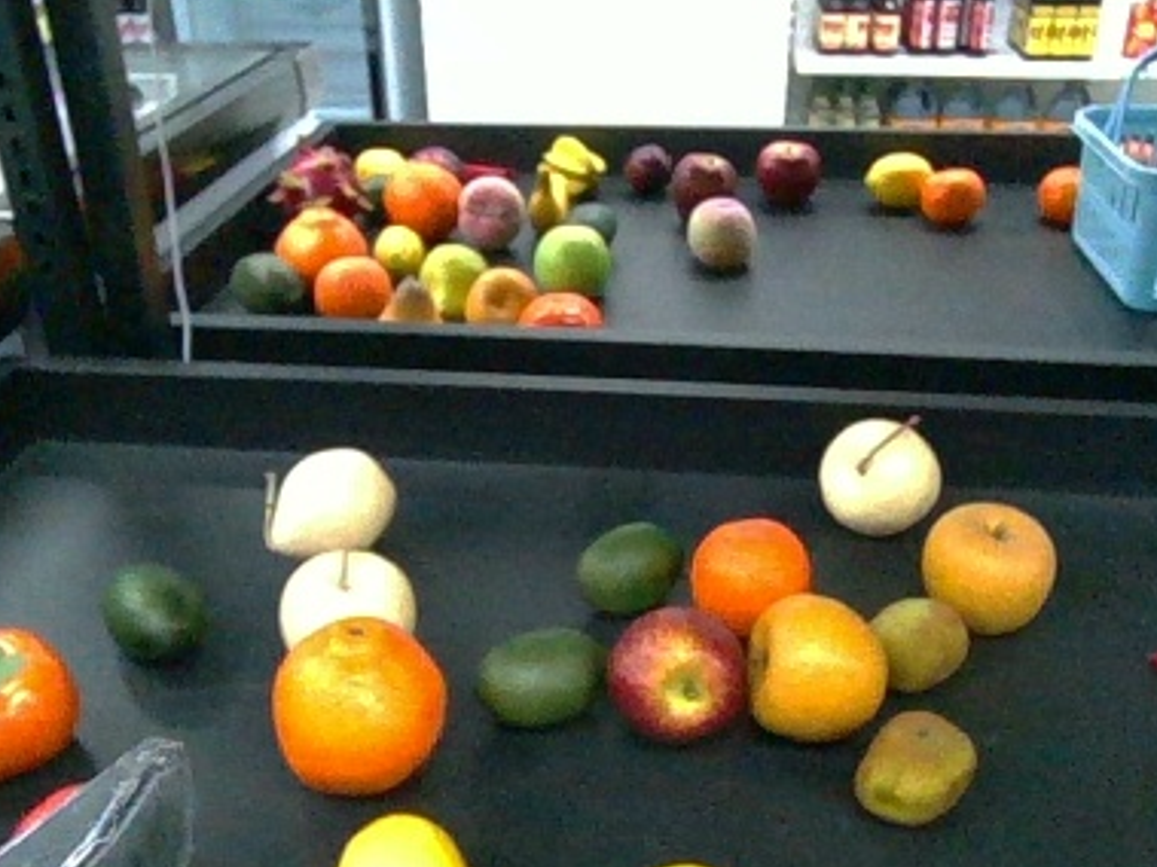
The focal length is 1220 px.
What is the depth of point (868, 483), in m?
0.896
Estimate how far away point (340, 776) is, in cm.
66.2
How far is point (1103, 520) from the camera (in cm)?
92.4
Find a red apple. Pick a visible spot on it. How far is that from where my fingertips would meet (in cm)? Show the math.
Where the fingertips would meet: at (700, 788), depth ~ 10.0 cm
Red apple: at (676, 670), depth ~ 70.4 cm
Ahead = object depth - fingertip depth = 70.4 - 10.0 = 60.4 cm
Right of the fingertips ~ 3.3 cm
Down from the fingertips ~ 6.7 cm
Total distance = sqrt(ahead**2 + right**2 + down**2) = sqrt(60.4**2 + 3.3**2 + 6.7**2) = 60.9 cm
